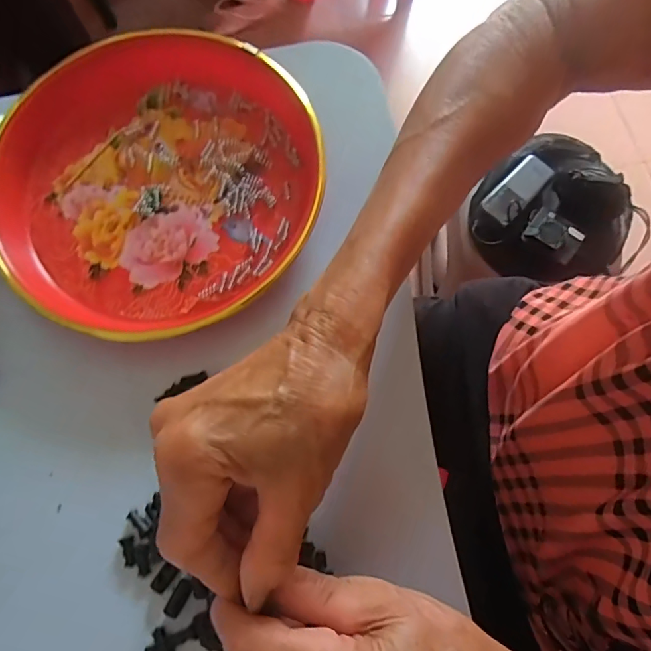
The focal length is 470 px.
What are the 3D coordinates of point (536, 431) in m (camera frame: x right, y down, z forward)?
(0.150, 0.075, 0.330)

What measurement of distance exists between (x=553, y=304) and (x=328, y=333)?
0.31 metres

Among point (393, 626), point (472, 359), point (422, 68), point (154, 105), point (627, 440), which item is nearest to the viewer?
point (393, 626)

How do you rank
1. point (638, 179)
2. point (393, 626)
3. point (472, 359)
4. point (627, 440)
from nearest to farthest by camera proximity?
point (393, 626)
point (627, 440)
point (472, 359)
point (638, 179)

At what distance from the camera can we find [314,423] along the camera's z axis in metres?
0.17

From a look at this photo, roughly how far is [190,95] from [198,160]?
0.05 m

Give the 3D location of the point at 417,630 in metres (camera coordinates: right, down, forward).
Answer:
(0.037, 0.123, 0.187)

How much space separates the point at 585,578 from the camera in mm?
301

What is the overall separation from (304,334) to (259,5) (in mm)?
1532

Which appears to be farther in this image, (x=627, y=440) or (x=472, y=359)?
(x=472, y=359)

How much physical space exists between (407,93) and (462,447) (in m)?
1.49

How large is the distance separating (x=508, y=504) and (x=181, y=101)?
15.94 inches

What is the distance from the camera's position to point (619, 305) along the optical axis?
27.2 cm

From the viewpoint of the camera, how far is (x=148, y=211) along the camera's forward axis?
1.045ft

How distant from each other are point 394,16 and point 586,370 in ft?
4.85

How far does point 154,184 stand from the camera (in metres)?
0.33

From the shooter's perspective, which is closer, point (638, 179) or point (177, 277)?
point (177, 277)

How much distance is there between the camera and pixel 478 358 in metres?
0.44

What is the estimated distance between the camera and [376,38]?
147.2 cm

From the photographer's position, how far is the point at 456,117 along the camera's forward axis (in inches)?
8.91

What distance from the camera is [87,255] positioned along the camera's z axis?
0.32 metres

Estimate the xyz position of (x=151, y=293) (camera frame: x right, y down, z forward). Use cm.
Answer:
(-11.4, -2.1, 30.8)
